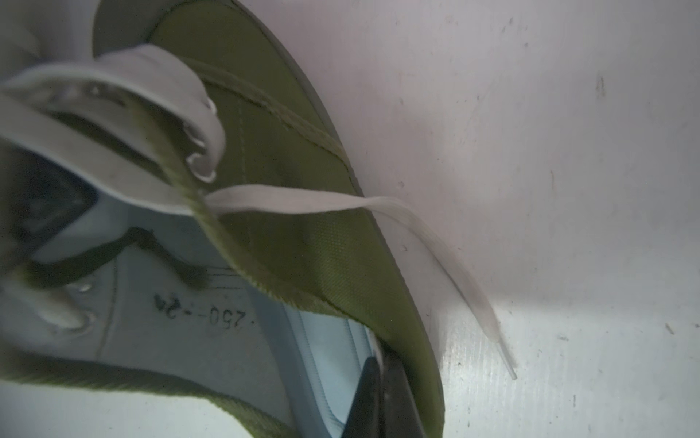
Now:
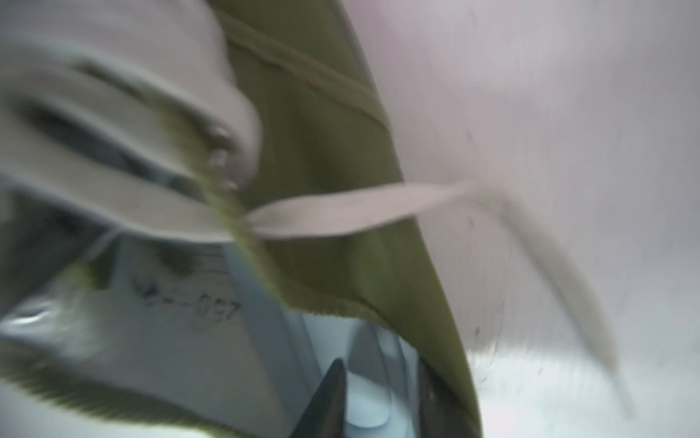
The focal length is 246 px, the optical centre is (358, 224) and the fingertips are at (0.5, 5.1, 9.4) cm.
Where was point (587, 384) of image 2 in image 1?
[492, 370]
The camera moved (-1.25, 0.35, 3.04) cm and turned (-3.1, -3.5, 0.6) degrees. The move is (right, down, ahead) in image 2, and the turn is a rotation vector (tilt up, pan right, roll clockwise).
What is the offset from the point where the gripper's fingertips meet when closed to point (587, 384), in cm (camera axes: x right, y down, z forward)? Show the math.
Same point in image 1: (492, 370)
Lens distortion: small
With the camera's turn undone = (492, 370) rotated by (3.1, 3.5, -0.6) degrees = (509, 356)
Parallax in x = 509 − 587 = -78 px
Pixels from centre = 509 − 358 = 151 px
Depth = (focal length × move right − pixels from centre × move ahead) ÷ parallax = (246 × (-1.25) − 151 × 3.04) ÷ (-78) = (-307.5 − 459.04) ÷ (-78) = -766.54 ÷ (-78) = 9.8 cm
Right of the camera ≈ 9.2 cm
Down from the camera ≈ 6.0 cm
Offset = (right, down, depth) − fingertips = (9.2, 6.0, 9.8) − (0.5, 5.1, 9.4) = (8.7, 0.9, 0.4) cm
If I closed now, would that point be between the fingertips? no
